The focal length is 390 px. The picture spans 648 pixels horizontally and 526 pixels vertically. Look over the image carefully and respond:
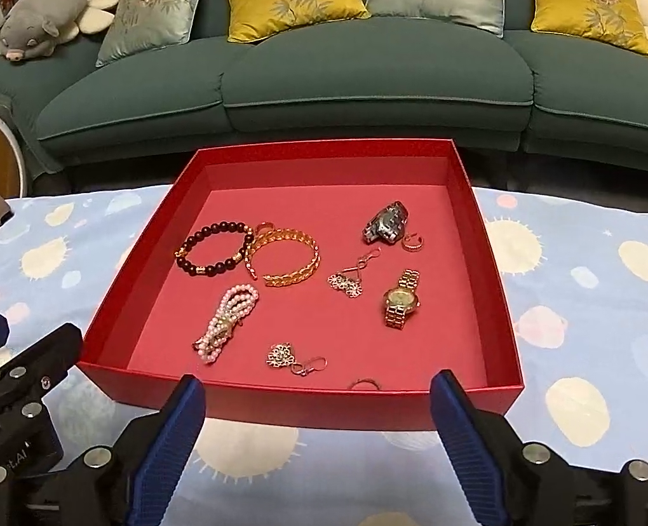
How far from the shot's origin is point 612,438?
0.543 ft

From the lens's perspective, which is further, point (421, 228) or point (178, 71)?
point (178, 71)

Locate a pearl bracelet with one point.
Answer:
(229, 319)

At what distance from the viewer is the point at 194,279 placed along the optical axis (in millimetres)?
295

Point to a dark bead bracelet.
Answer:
[213, 248]

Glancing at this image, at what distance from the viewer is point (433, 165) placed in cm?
34.0

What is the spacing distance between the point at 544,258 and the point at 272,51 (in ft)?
2.749

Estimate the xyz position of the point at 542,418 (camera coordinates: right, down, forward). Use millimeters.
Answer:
(126, 88, 185)

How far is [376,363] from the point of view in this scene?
0.753 ft

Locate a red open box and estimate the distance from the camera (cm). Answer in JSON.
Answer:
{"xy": [499, 293], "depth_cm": 20.1}

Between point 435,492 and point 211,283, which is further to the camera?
point 211,283

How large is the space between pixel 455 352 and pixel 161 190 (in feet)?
1.112

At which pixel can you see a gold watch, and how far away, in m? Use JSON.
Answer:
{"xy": [402, 299], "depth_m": 0.244}

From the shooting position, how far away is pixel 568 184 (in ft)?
3.178

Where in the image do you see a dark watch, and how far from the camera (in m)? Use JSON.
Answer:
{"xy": [386, 223], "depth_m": 0.303}

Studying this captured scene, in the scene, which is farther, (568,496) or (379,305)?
(379,305)

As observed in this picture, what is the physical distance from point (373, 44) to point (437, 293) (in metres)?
0.761

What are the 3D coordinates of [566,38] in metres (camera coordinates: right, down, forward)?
(0.669, -0.621, 0.792)

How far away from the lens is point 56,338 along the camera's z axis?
129 mm

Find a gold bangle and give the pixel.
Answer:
(284, 258)

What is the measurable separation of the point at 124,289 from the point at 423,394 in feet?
0.658

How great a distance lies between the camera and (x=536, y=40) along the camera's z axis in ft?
2.609

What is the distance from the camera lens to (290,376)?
0.228 m
